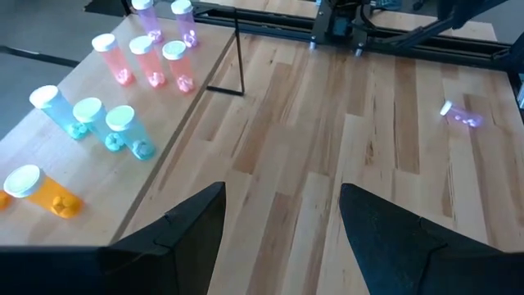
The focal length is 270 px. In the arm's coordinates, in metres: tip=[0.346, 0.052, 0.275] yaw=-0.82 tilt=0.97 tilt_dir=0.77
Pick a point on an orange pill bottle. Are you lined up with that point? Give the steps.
Orange pill bottle: pixel (29, 185)
Spot straight below the gripper: (280, 294)
Offset right in the image ≈ -0.198 m
Offset up in the image ≈ 0.050 m
Image right, in the arm's axes = (cos(yaw), sin(yaw)) = (cos(-0.82), sin(-0.82)) = (0.682, -0.731)
Image up, in the arm's axes = (-sin(yaw), cos(yaw)) = (0.731, 0.682)
Move = offset right * image right + offset up * image up = -0.198 * (0.682, -0.731) + 0.050 * (0.731, 0.682) = (-0.098, 0.179) m
New position = tip + move = (0.346, 0.052) + (-0.098, 0.179) = (0.248, 0.231) m
Length of the move = sqrt((-0.098)^2 + 0.179^2) = 0.204 m
Lined up (within 0.02 m)? 0.204 >= 0.02, so no
